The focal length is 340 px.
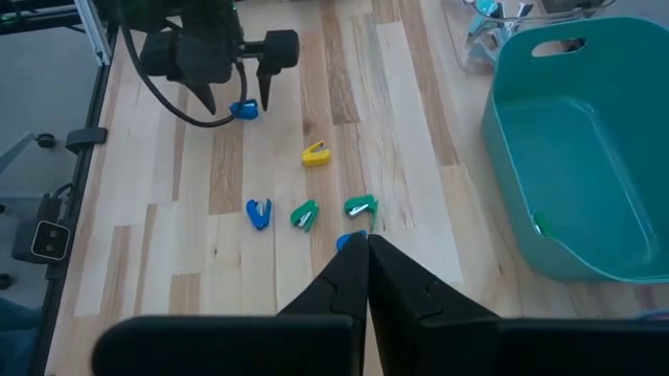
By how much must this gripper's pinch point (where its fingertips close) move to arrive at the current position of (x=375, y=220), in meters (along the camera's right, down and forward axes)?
(0.040, 0.021, 0.318)

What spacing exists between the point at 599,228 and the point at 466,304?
0.442 metres

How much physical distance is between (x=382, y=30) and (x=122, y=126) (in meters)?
0.435

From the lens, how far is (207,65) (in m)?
0.357

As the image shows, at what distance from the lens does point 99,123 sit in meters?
0.524

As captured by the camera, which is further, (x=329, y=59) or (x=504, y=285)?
(x=329, y=59)

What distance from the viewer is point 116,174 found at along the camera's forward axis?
48.5cm

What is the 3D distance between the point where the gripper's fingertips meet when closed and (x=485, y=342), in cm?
7.2

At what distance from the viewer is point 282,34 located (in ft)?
1.336

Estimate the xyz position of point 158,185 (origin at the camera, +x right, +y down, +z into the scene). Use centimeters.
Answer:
(-24.8, -0.6, 47.3)

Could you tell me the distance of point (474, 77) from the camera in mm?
497

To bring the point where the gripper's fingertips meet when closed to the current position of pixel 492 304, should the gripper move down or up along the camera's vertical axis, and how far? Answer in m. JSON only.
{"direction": "down", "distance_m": 0.110}

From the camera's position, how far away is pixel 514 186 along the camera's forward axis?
36.2 centimetres

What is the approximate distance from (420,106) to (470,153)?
0.099 meters

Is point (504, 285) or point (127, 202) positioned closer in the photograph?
point (504, 285)

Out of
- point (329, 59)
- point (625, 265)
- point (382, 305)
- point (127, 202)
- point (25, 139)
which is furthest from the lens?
point (25, 139)

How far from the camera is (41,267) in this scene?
433 millimetres

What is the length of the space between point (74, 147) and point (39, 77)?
1.670m

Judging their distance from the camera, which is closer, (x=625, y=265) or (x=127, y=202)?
(x=625, y=265)

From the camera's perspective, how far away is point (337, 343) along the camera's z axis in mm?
34

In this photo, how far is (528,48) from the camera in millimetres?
388

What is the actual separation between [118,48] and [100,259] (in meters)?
0.376

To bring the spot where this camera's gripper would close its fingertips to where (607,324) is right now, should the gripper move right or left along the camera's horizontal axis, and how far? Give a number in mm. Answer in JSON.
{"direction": "right", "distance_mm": 18}

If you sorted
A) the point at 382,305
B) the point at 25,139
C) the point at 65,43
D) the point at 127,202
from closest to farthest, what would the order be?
the point at 382,305 → the point at 127,202 → the point at 65,43 → the point at 25,139

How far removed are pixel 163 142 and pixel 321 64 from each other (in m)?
0.267

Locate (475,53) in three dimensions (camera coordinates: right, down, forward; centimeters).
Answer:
(20.9, -20.3, 50.3)

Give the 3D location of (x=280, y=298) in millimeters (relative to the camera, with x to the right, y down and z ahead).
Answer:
(-65, 128, 400)
